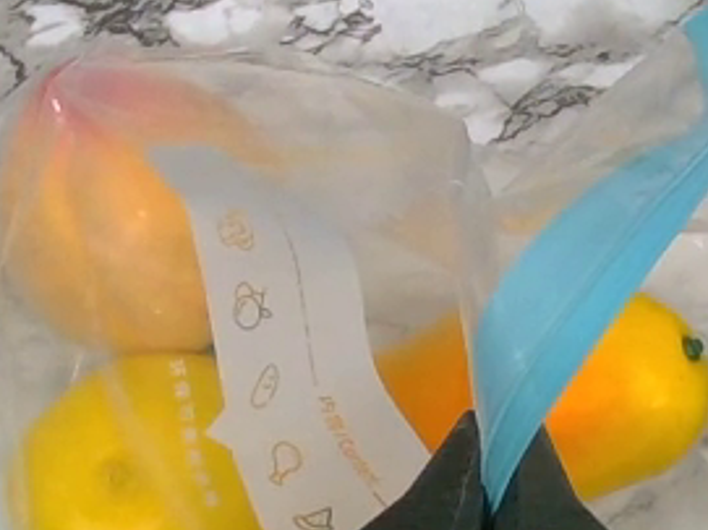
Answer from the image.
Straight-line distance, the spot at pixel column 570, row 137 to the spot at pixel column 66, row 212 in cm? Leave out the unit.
15.8
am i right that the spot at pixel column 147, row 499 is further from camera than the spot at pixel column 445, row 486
Yes
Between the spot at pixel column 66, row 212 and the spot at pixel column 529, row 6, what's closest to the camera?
spot at pixel column 66, row 212
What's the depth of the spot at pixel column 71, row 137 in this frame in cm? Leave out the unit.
27.1
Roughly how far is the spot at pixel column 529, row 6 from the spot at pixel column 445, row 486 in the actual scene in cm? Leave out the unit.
27.3
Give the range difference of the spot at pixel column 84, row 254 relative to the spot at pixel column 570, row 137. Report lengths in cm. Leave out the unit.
-6.6
